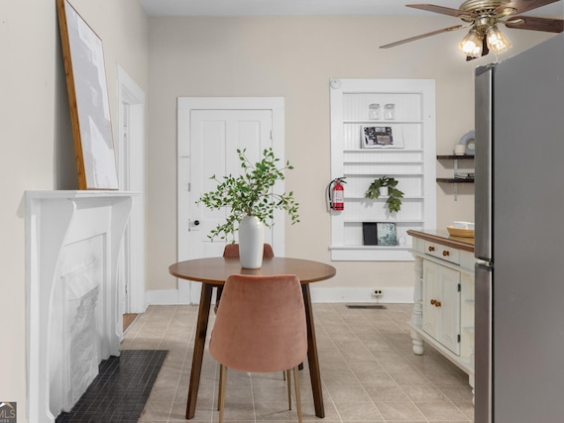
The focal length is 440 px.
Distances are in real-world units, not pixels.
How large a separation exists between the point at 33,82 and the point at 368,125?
351 centimetres

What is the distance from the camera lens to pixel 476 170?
3.82ft

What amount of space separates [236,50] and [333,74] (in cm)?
106

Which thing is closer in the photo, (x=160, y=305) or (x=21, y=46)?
(x=21, y=46)

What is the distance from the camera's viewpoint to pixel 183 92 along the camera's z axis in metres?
4.62

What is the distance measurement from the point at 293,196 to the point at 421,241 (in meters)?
1.84

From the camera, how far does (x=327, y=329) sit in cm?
384

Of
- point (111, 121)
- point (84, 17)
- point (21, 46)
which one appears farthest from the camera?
point (111, 121)

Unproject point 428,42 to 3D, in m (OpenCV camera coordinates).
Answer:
(1.57, -1.81, 4.79)

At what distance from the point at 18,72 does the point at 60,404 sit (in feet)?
5.27

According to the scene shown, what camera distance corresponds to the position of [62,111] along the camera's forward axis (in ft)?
7.64

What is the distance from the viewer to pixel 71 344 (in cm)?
236

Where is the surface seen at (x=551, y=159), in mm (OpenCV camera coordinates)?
(516, -99, 864)

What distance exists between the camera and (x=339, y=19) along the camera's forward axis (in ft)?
15.5

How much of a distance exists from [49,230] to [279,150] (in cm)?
301

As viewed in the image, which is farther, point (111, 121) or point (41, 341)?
point (111, 121)

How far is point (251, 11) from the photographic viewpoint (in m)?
4.55

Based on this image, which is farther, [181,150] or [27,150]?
[181,150]

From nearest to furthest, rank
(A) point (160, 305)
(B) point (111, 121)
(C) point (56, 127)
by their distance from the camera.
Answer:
(C) point (56, 127), (B) point (111, 121), (A) point (160, 305)

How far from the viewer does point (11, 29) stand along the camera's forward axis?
1763 mm

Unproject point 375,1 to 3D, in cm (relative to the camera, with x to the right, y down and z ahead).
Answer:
(91, -206, 438)

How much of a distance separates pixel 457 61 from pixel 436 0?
73 cm

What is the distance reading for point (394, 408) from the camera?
240 centimetres
